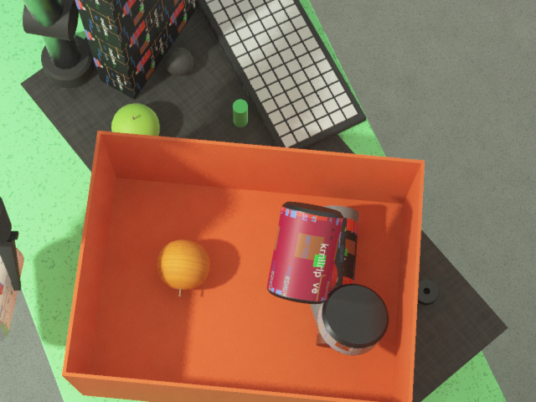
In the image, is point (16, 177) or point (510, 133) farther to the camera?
point (510, 133)

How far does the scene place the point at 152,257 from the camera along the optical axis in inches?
58.46

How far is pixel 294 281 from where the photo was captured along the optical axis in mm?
1298

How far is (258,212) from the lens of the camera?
1.506m

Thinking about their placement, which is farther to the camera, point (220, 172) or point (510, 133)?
point (510, 133)

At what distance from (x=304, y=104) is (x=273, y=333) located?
321mm

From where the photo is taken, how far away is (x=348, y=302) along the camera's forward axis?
137.7 cm

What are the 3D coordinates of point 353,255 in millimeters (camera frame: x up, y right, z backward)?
(-70, 111, -1446)

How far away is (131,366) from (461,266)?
3.727 feet

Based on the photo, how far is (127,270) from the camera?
58.22 inches

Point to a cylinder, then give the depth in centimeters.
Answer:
(240, 113), 149.7 centimeters

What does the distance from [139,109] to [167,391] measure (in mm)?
393

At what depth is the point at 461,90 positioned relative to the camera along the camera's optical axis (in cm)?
253.2

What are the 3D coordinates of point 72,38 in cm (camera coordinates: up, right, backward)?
(20.8, -25.1, -143.3)

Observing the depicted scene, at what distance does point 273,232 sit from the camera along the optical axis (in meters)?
1.498

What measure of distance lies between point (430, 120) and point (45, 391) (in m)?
1.028

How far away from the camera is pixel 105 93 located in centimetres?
155.8

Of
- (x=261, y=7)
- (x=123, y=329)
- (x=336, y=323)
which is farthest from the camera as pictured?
(x=261, y=7)
